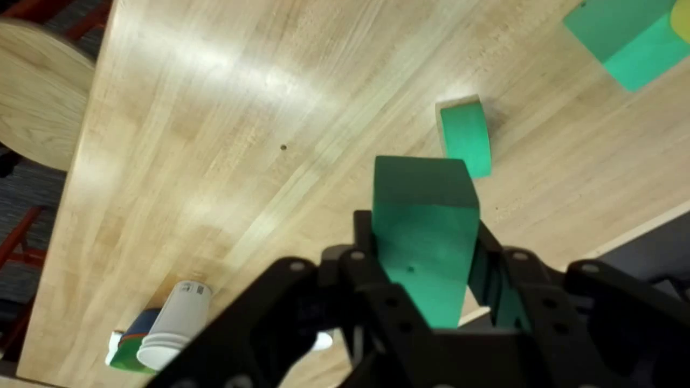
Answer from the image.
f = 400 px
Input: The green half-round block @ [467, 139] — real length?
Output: ~0.074 m
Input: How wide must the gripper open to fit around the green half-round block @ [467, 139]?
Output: ~0.039 m
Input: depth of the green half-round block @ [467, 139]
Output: ~0.351 m
